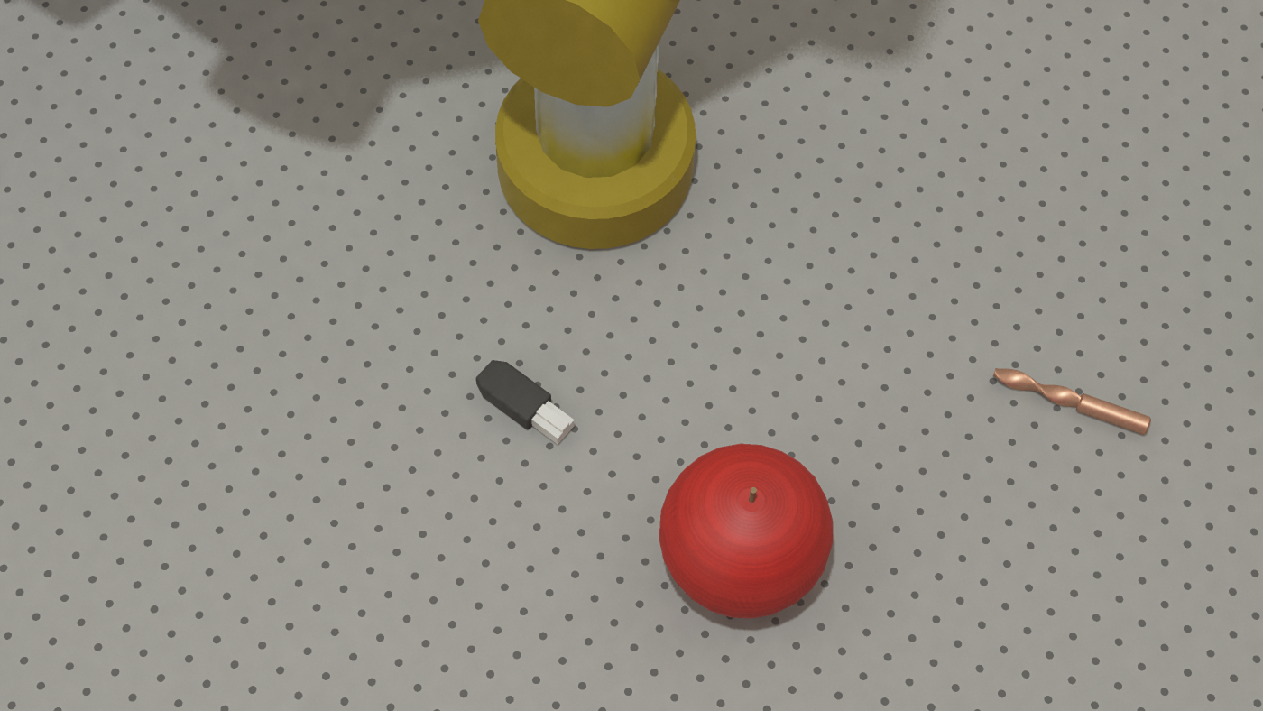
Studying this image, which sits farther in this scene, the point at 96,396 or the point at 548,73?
the point at 96,396

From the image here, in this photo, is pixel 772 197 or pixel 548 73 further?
pixel 772 197

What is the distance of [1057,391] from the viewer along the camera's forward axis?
88.0 cm

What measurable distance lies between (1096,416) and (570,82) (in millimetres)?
280

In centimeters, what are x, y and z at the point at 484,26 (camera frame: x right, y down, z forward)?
(-6.0, -13.4, 79.7)

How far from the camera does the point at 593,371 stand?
0.89 m

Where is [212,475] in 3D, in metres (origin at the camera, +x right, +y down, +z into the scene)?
(-0.184, 0.052, 0.861)

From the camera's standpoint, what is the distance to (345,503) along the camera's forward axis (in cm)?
85.6

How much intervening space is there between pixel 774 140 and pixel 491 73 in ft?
0.47

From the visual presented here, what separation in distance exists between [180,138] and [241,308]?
9.9 centimetres

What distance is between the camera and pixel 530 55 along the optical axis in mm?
801

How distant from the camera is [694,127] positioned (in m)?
0.91

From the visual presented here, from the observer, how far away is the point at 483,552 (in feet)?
2.78

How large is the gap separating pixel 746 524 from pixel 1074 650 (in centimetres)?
16.0

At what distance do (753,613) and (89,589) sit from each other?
28.3cm

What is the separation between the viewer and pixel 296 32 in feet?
3.17

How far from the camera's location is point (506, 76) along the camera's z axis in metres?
0.96

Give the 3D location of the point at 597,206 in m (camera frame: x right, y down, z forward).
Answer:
(-0.015, -0.067, 0.885)

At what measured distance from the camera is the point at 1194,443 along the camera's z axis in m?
0.88

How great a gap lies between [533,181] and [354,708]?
9.77 inches
